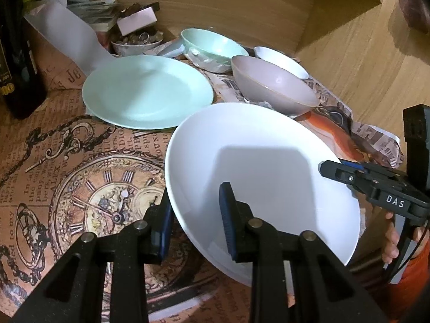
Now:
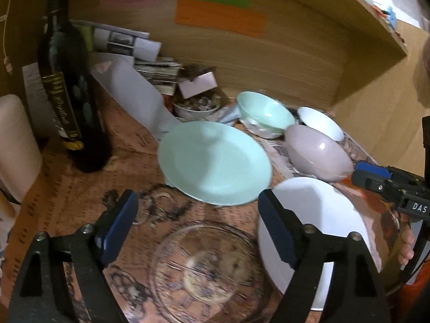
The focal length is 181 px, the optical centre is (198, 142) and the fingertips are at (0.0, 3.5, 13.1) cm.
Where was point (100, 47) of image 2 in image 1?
out of view
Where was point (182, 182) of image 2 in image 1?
[104, 111]
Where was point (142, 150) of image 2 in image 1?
[71, 86]
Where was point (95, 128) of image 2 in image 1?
[27, 70]
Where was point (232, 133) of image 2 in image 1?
[172, 65]
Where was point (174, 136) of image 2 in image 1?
[105, 70]
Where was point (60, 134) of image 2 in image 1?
out of view
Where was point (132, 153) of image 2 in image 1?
[61, 91]
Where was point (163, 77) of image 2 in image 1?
[97, 14]
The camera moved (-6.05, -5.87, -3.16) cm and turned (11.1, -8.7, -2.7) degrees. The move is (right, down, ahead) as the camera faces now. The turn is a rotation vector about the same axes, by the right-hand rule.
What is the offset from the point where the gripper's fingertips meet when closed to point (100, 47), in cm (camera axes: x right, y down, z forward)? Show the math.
Same point in image 1: out of view, so can't triangulate
Depth by eye ≈ 22.9 cm
Right of the camera ≈ -15.6 cm
Down from the camera ≈ -15.2 cm
Offset = (right, down, depth) - fingertips = (-15.6, -15.2, 22.9) - (0.0, 3.5, 13.1) = (-15.6, -18.7, 9.8) cm
If I closed now, would that point be between the fingertips? no
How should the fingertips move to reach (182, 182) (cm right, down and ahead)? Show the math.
Same point in image 1: (104, 111)
Lens distortion: too large to triangulate
Depth by eye ≈ 24.2 cm
Right of the camera = (x - centre x) · depth / focal length = (182 - 198) · 24.2 / 181 = -2.1 cm
Down from the camera = (y - centre y) · depth / focal length = (182 - 142) · 24.2 / 181 = 5.3 cm
Offset = (right, down, depth) - fingertips = (-2.1, 5.3, 24.2) - (0.0, 3.5, 13.1) = (-2.1, 1.8, 11.1) cm
If I closed now, would that point be between the fingertips? no
